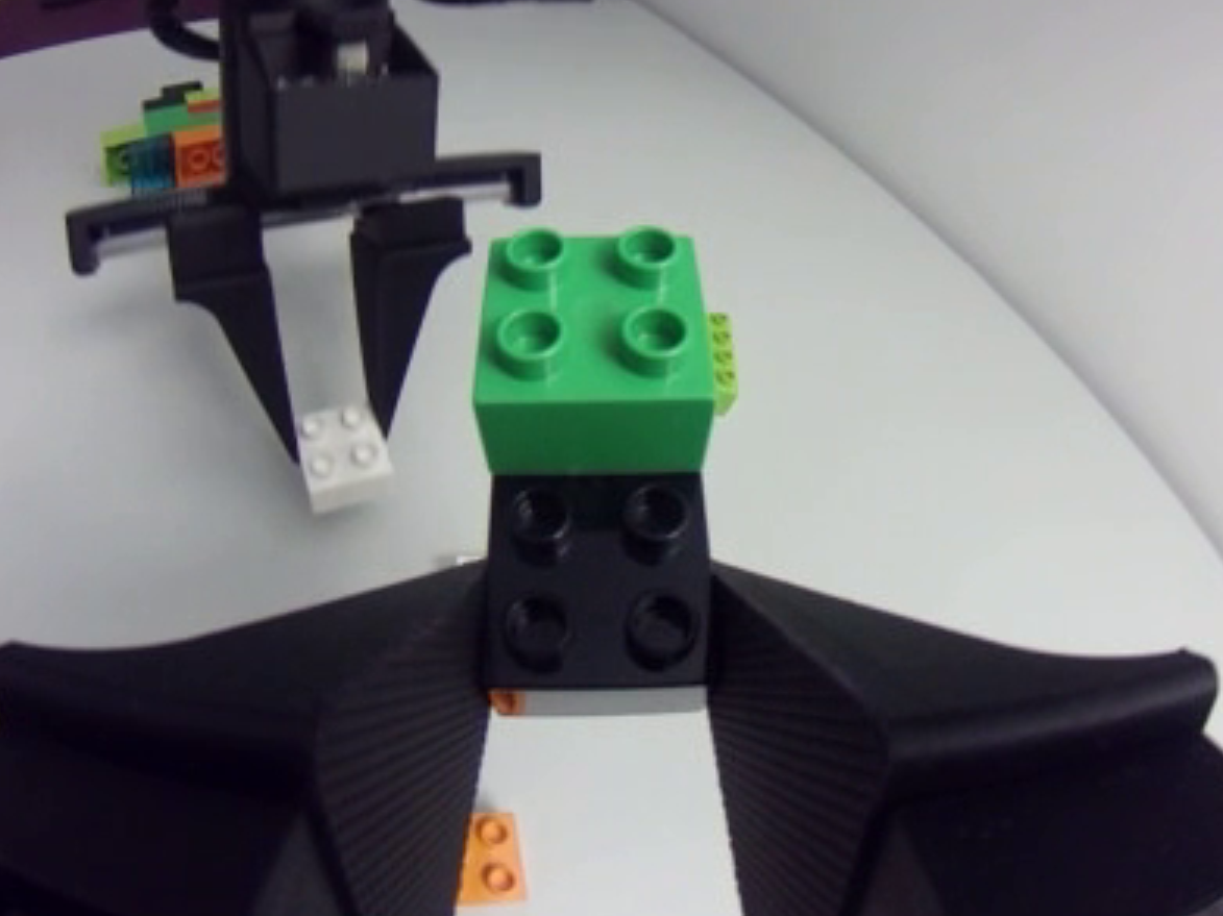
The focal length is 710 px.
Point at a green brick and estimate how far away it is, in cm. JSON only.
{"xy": [592, 382], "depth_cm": 9.0}
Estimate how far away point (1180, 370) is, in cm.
48.5
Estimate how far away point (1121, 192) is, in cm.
49.5
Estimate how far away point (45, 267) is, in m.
0.30
